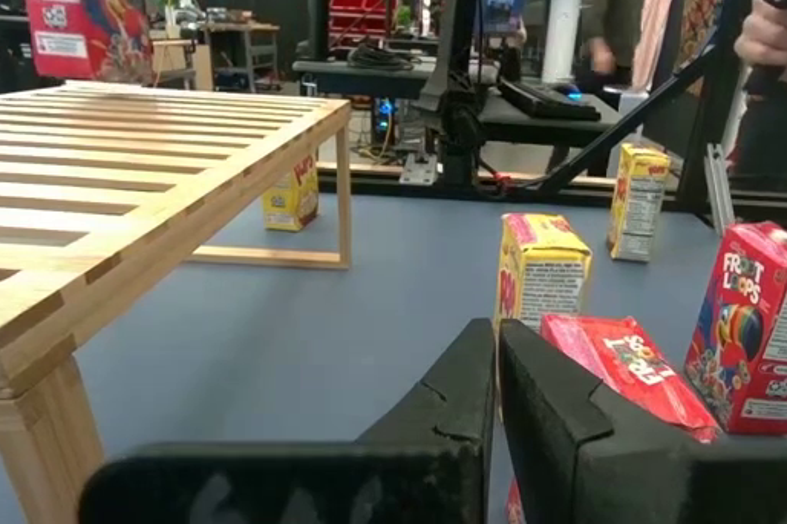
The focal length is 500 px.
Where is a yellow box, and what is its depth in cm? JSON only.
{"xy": [642, 170], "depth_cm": 53.3}
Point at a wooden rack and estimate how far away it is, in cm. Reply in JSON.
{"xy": [112, 170], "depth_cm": 21.5}
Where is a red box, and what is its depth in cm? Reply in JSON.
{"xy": [778, 293], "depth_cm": 28.7}
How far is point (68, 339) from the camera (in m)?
0.13
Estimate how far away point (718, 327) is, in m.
0.34
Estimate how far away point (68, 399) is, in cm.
12.8
